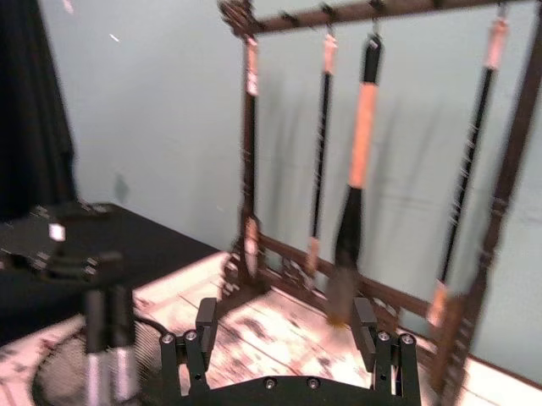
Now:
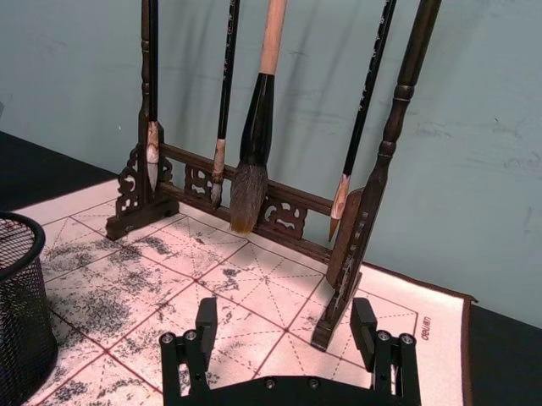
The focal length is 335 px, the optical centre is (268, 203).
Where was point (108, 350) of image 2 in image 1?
out of view
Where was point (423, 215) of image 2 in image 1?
out of view
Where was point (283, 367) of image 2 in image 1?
out of view
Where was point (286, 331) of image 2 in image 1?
out of view
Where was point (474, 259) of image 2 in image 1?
out of view
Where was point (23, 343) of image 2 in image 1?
out of view
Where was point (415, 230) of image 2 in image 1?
out of view
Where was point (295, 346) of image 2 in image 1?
out of view
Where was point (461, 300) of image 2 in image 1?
out of view
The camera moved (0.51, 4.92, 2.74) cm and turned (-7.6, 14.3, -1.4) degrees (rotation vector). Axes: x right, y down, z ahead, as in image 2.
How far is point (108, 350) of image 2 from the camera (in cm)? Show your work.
In image 1: out of view, so can't triangulate
Depth by eye ≈ 24.4 cm
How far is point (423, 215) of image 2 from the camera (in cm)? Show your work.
In image 1: out of view, so can't triangulate
Depth by eye ≈ 36.5 cm
